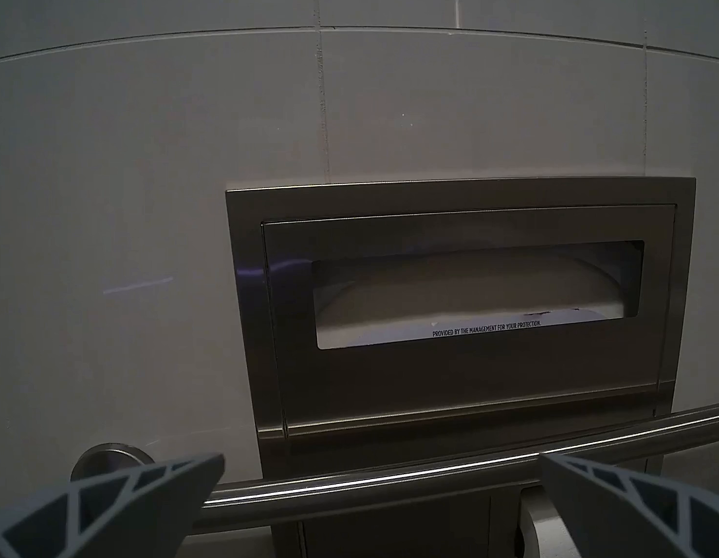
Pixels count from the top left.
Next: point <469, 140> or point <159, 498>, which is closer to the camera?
point <159, 498>
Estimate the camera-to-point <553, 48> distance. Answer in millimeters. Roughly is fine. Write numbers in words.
three hundred ninety-eight millimetres
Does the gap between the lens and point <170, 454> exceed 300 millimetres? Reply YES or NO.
YES
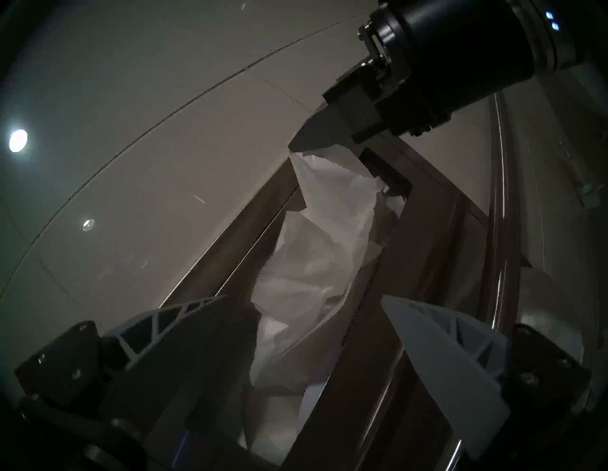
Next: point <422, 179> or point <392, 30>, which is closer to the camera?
point <392, 30>
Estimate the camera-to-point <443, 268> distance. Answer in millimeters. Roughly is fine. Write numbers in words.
two hundred fifty-five millimetres
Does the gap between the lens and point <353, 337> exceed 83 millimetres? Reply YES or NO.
YES
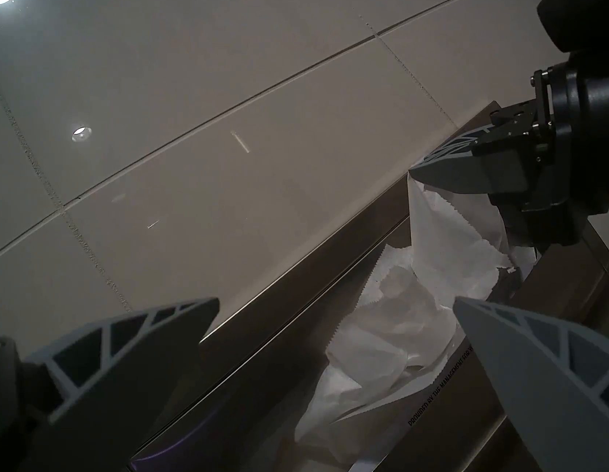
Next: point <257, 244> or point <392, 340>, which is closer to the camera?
point <392, 340>
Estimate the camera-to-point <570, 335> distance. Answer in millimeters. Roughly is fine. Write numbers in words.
seventy millimetres
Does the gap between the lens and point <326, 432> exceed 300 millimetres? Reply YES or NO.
NO
